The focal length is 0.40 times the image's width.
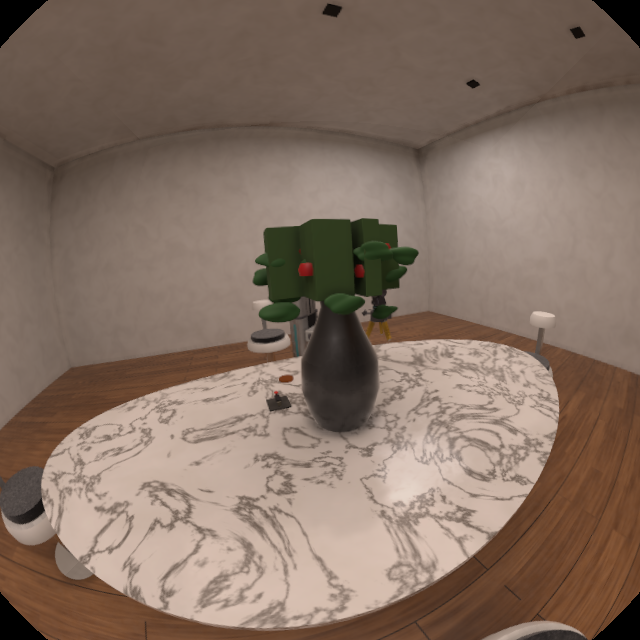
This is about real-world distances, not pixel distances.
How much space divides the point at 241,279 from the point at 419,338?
10.786 ft

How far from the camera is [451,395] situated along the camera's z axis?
1.009 meters

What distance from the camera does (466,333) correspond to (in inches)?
160.47

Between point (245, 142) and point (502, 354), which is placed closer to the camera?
point (502, 354)

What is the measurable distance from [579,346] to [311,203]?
540.1cm

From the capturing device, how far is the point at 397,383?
1188 mm

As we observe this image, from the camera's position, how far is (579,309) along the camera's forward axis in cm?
242.4

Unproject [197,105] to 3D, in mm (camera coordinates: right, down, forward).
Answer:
(-1951, -3416, 2664)

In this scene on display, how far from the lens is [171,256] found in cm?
383.3

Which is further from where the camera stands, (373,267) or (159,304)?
(159,304)

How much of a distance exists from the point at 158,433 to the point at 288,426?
1.848ft

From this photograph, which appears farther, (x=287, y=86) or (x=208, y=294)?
(x=208, y=294)

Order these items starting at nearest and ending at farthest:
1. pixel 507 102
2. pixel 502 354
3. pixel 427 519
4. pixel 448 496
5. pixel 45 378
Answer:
pixel 427 519 < pixel 448 496 < pixel 502 354 < pixel 507 102 < pixel 45 378

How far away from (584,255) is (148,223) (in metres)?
7.156

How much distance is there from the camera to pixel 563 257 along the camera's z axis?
101.22 inches

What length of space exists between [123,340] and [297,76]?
17.378ft

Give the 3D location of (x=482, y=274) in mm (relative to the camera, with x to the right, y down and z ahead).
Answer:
(3245, -909, 4284)

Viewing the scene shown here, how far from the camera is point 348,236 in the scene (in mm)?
663

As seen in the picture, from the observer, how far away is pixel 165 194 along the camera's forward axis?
11.612 ft

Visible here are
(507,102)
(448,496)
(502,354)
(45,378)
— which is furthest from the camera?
(45,378)

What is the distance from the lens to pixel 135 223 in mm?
3449

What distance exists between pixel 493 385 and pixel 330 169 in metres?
4.859

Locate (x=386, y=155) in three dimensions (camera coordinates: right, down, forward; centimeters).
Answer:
(152.0, -376.0, 480.8)
